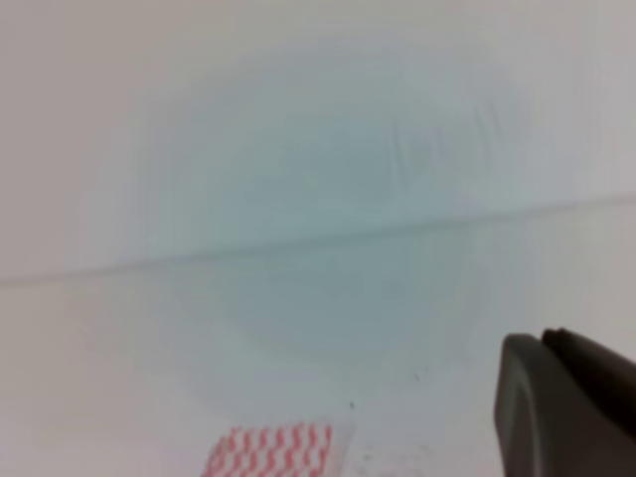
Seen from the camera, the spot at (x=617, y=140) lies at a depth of 59.1 centimetres.
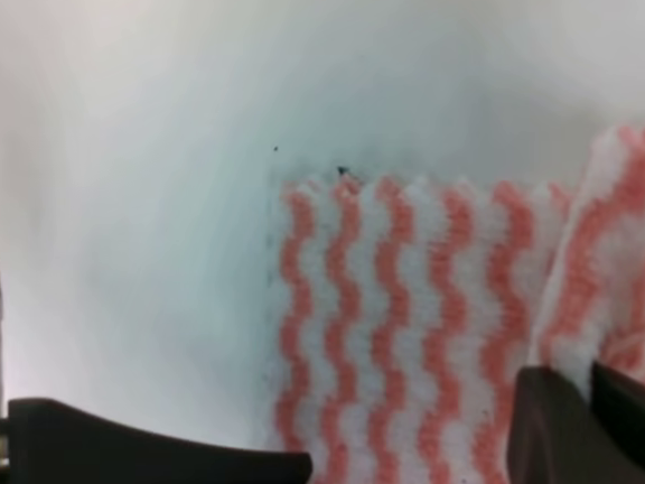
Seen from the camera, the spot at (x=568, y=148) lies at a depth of 16.7 centimetres.
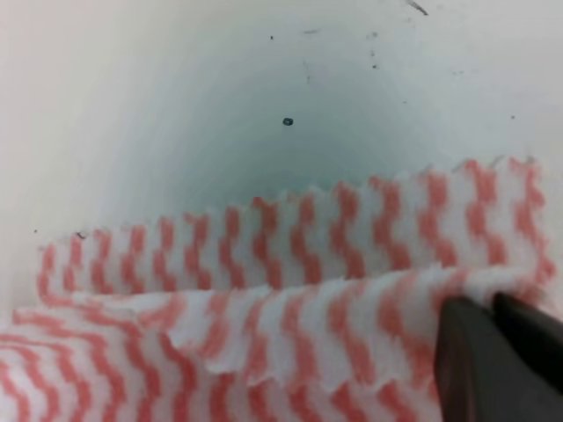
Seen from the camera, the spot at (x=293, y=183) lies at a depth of 19.6 centimetres.
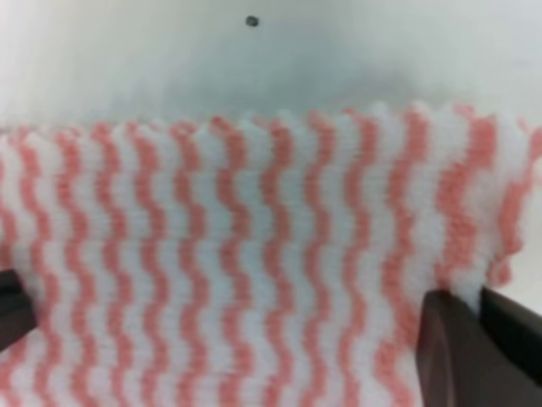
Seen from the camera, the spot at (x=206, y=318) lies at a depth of 16.0 centimetres.
